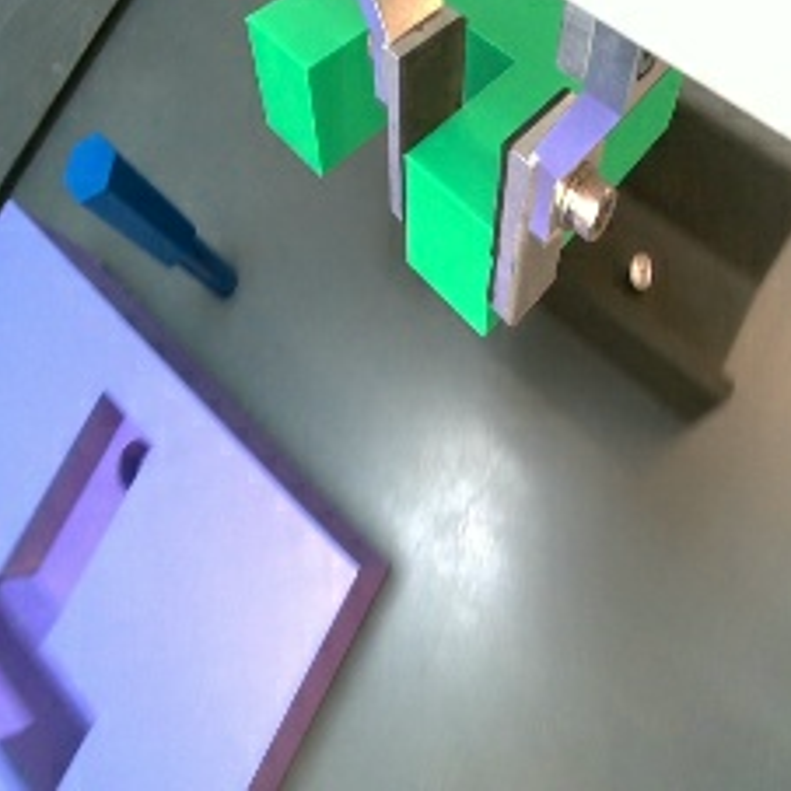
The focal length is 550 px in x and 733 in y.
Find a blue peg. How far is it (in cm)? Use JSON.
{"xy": [99, 180], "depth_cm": 20.9}
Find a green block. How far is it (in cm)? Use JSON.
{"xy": [309, 47], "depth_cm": 17.2}
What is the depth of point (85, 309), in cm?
25.3
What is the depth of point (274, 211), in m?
0.309
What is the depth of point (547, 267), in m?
0.141
